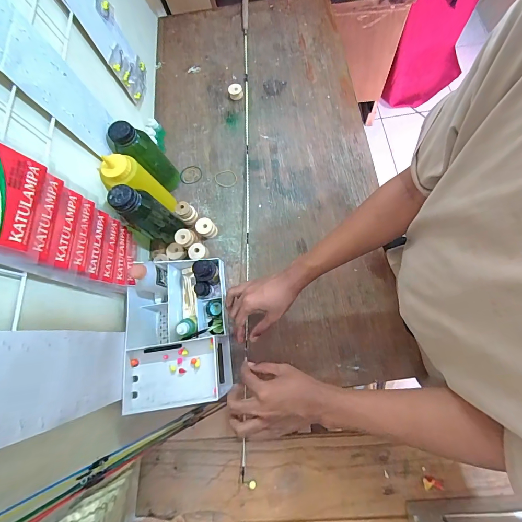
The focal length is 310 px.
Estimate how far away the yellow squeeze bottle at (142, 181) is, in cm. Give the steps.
Edge pixels: (98, 172), (176, 200)
Physical span ≈ 15.3 cm
Span in the image = √((176 - 98)² + (200 - 172)²) = 83 px
Depth = focal length × physical span / span in the image = 310 × 15.3 / 83 = 57.1 cm
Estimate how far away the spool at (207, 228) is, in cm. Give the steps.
Edge pixels: (194, 228), (217, 228)
Physical span ≈ 4.7 cm
Span in the image = 217 - 194 = 23 px
Depth = focal length × physical span / span in the image = 310 × 4.7 / 23 = 63.3 cm
